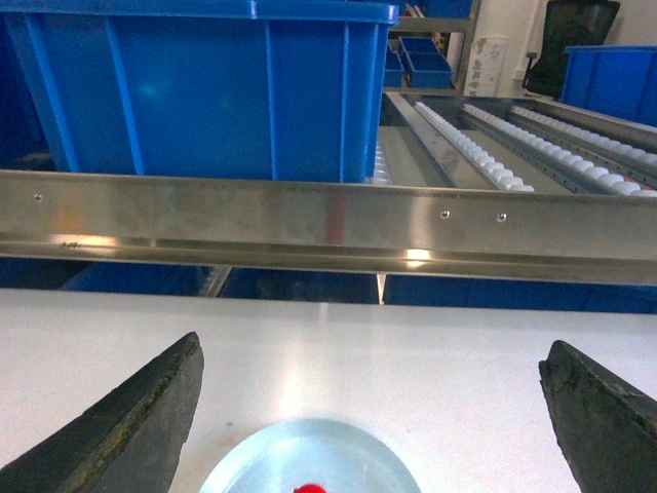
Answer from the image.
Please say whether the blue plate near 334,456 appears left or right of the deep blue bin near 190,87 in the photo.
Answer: right
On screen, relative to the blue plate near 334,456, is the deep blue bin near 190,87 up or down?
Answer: up
